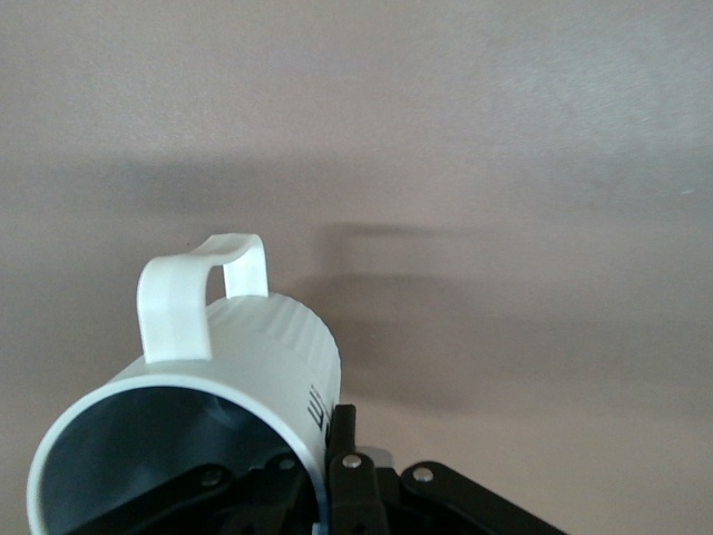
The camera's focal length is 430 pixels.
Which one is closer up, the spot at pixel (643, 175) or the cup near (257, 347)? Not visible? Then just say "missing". The cup near (257, 347) is closer.
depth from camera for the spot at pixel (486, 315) That's 0.239 m.
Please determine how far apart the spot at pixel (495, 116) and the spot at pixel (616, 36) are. Somewhere around 0.063 m.
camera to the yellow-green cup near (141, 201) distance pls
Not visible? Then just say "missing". missing
